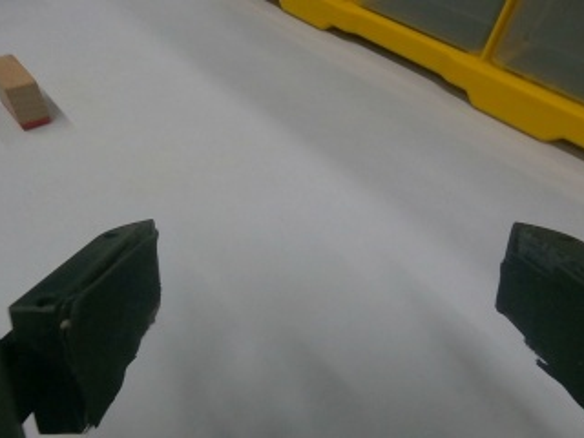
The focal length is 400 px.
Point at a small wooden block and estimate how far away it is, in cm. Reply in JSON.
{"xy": [15, 86], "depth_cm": 19.0}
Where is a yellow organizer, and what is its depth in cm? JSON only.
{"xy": [544, 75], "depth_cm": 23.5}
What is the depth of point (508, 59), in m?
0.246
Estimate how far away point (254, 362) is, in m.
0.136
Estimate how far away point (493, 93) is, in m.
0.250
